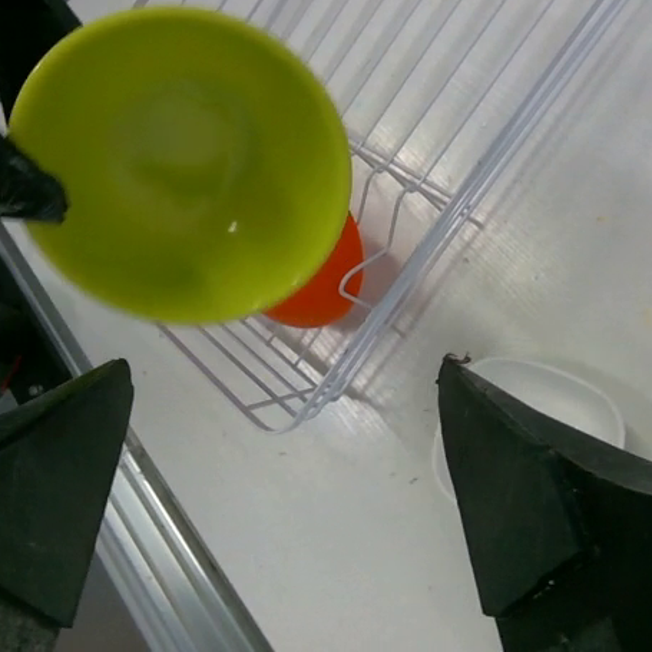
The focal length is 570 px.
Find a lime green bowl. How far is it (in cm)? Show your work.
Position in the image: (194, 142)
Opposite edges: (152, 9), (216, 322)
Span in pixels = √((216 - 152)² + (322 - 9)²) = 319 px
True span ≈ 10.3 cm
Depth = focal length · true span / span in pixels = 570 · 10.3 / 319 = 18.4 cm
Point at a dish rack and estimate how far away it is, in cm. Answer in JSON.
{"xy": [442, 60], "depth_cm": 44.1}
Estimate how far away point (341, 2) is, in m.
0.487
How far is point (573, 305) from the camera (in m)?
0.378
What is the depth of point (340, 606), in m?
0.423
